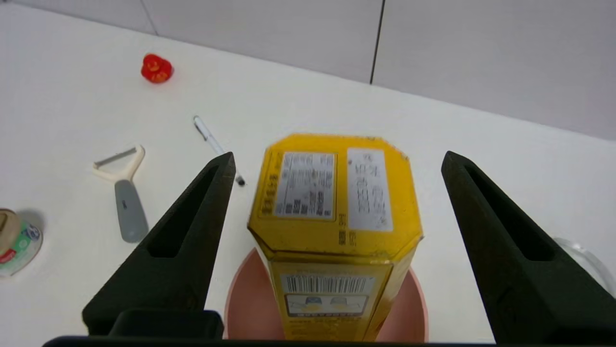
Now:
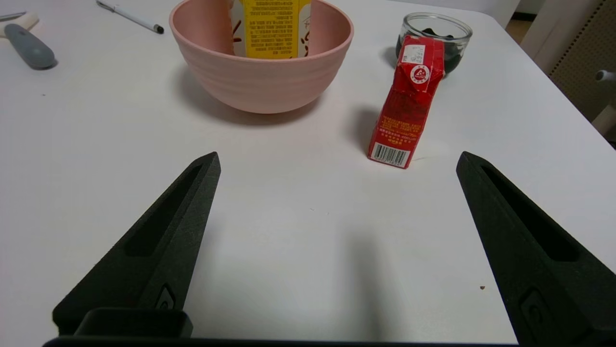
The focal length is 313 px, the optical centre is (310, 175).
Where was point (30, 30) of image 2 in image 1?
[134, 176]
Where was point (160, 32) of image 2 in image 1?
[241, 184]
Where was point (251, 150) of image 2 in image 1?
out of view
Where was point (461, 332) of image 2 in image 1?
out of view
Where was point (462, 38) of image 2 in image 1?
hidden
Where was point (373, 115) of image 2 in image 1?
out of view
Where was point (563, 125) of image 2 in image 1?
out of view
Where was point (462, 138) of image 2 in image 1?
out of view
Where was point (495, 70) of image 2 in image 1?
out of view
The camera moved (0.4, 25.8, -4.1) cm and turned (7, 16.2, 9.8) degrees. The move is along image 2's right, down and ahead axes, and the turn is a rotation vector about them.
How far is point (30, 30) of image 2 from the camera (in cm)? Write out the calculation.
In image 1: (134, 176)
Lens distortion: small
Without the rotation = (134, 176) rotated by (-7, -16.2, -9.8) degrees = (-6, 267)
Parallax in y = 267 − 30 = 237 px
Pixels from centre = 267 − 175 = 92 px
Depth = (focal length × move down − pixels from centre × move ahead) ÷ parallax = (313 × 25.8 − 92 × (-4.1)) ÷ 237 = (8075.4 − (-377.2)) ÷ 237 = 8452.6 ÷ 237 = 35.7 cm
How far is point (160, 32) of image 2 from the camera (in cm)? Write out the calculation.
In image 1: (241, 184)
Lens distortion: small
Without the rotation = (241, 184) rotated by (-7, -16.2, -9.8) degrees = (144, 247)
Parallax in y = 247 − 32 = 215 px
Pixels from centre = 247 − 175 = 72 px
Depth = (focal length × move down − pixels from centre × move ahead) ÷ parallax = (313 × 25.8 − 72 × (-4.1)) ÷ 215 = (8075.4 − (-295.2)) ÷ 215 = 8370.6 ÷ 215 = 38.9 cm
